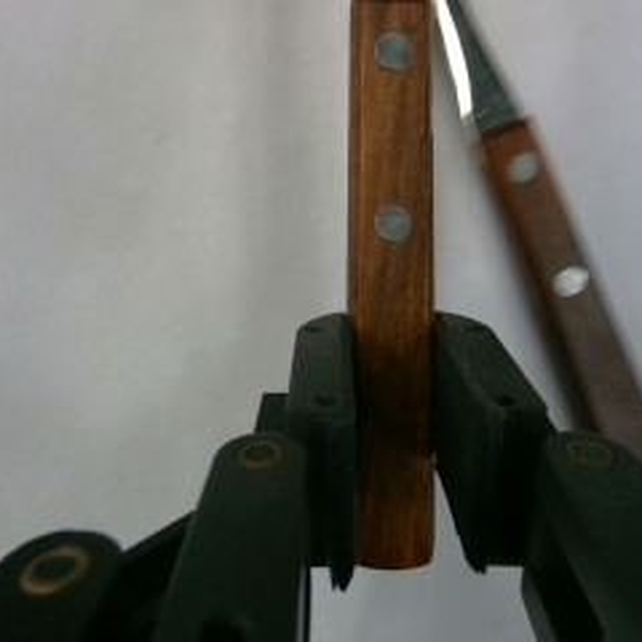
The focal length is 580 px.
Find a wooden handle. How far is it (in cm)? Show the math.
Position in the image: (391, 140)
Opposite edges: (349, 284), (432, 284)
Span in pixels = 432 − 349 = 83 px
Real span ≈ 1.2 cm
Depth = focal length × real span / span in pixels = 580 × 1.2 / 83 = 8.4 cm
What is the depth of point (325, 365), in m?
0.08
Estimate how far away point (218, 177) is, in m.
0.13
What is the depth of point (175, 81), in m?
0.13
